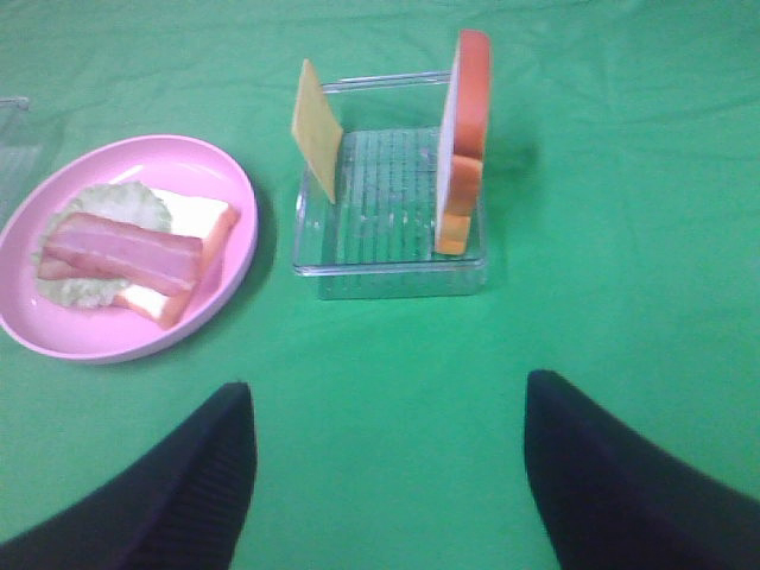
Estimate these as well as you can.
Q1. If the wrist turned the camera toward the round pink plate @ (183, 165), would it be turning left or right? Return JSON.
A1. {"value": "left"}

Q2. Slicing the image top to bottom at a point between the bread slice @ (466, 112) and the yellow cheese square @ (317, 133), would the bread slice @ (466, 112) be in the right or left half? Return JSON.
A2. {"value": "right"}

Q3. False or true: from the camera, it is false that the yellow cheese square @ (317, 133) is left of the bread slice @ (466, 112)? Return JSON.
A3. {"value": "false"}

